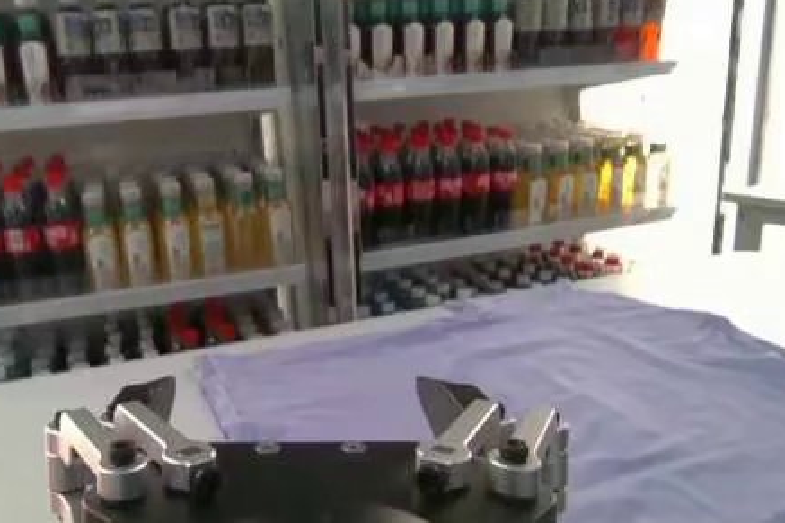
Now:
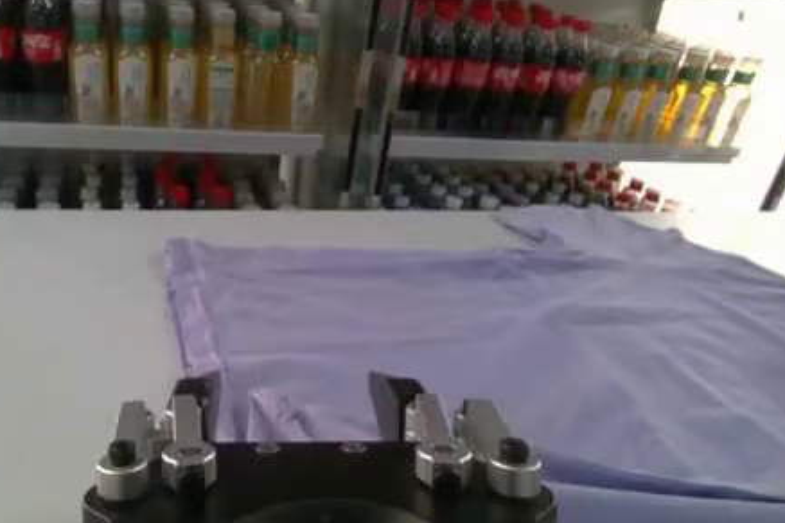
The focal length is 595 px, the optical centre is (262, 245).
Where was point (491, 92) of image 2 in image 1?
[441, 201]
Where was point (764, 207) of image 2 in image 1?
[714, 251]
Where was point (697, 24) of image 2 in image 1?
[611, 110]
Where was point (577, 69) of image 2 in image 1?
[510, 168]
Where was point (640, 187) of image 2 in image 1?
[601, 255]
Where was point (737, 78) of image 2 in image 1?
[653, 148]
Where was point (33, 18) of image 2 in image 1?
[51, 215]
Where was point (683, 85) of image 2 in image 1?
[607, 163]
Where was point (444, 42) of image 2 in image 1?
[391, 169]
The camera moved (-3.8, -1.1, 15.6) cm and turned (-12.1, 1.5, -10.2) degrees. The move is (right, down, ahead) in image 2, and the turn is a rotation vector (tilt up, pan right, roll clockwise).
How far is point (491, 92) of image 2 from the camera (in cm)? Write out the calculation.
In image 1: (441, 201)
Lens distortion: small
With the camera's turn undone = (441, 201) rotated by (12.1, -1.5, 10.2) degrees = (446, 105)
Disparity in x = 446 - 491 = -45 px
Pixels from centre = 446 - 262 = 184 px
Depth = (focal length × move right - pixels from centre × move ahead) / disparity = (595 × (-3.8) - 184 × 15.6) / (-45) = (-2261 - 2870.4) / (-45) = -5131.4 / (-45) = 114.0 cm
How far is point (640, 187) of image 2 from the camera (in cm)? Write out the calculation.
In image 1: (601, 255)
Lens distortion: small
With the camera's turn undone = (601, 255) rotated by (12.1, -1.5, 10.2) degrees = (587, 188)
Disparity in x = 587 - 640 = -53 px
Pixels from centre = 587 - 262 = 325 px
Depth = (focal length × move right - pixels from centre × move ahead) / disparity = (595 × (-3.8) - 325 × 15.6) / (-53) = (-2261 - 5070) / (-53) = -7331 / (-53) = 138.3 cm
